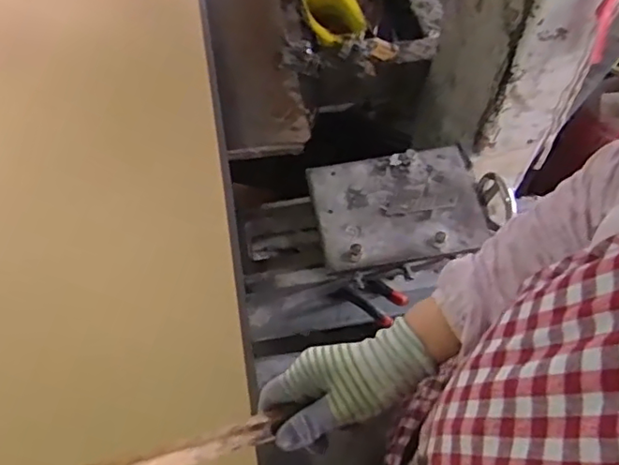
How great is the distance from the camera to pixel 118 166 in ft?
4.358

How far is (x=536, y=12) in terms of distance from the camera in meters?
0.622

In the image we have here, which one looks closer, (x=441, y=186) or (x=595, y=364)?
(x=595, y=364)

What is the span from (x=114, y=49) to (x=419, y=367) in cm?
99.3

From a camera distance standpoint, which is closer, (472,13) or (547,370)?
(547,370)

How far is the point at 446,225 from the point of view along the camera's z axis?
717 mm

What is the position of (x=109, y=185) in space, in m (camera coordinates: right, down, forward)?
(-0.456, -0.108, 1.335)

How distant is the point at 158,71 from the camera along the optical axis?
4.021 feet

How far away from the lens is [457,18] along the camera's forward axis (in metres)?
0.809

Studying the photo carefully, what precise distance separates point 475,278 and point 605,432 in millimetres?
222

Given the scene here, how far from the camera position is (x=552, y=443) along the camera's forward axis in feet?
0.869

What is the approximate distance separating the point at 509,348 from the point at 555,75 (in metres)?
0.497

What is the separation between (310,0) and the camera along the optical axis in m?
1.072

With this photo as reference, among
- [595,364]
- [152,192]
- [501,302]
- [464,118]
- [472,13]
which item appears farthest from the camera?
[152,192]

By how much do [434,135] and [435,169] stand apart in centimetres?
23.2

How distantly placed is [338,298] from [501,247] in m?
0.415

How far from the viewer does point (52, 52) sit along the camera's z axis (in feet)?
3.805

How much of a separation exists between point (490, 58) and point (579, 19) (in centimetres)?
11.6

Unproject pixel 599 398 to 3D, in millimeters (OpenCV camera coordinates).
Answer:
(121, 69, 251)

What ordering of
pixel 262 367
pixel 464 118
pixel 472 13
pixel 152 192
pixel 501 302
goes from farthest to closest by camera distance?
pixel 152 192
pixel 464 118
pixel 472 13
pixel 262 367
pixel 501 302

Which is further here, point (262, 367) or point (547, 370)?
point (262, 367)

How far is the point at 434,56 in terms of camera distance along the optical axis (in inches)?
36.94

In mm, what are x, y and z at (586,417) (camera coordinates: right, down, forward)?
(117, 78, 254)
